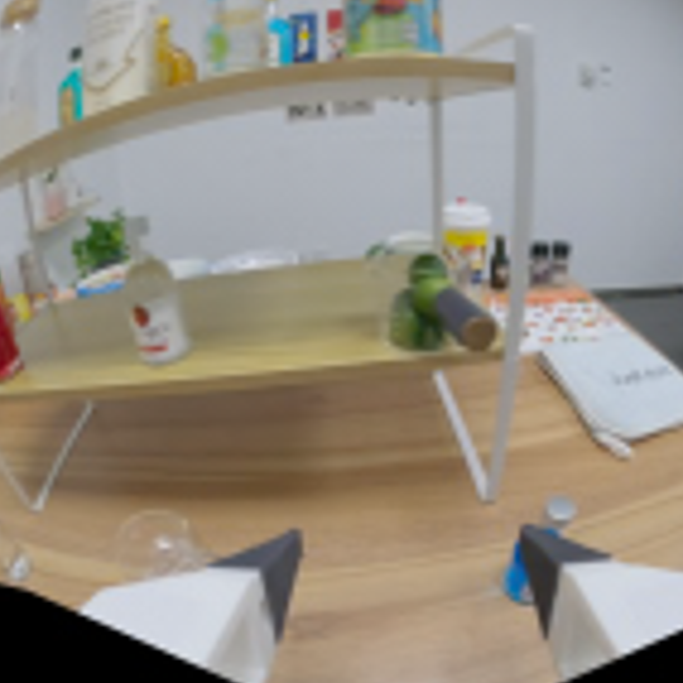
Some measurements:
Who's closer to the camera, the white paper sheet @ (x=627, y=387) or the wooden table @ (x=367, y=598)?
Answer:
The wooden table.
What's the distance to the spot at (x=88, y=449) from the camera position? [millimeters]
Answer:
435 millimeters.
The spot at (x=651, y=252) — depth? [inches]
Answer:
83.8 inches.
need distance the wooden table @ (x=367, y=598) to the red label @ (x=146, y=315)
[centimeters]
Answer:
24.8 centimeters.
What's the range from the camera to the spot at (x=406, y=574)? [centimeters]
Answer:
28.1 centimeters.
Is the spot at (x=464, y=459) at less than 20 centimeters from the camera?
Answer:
Nope.
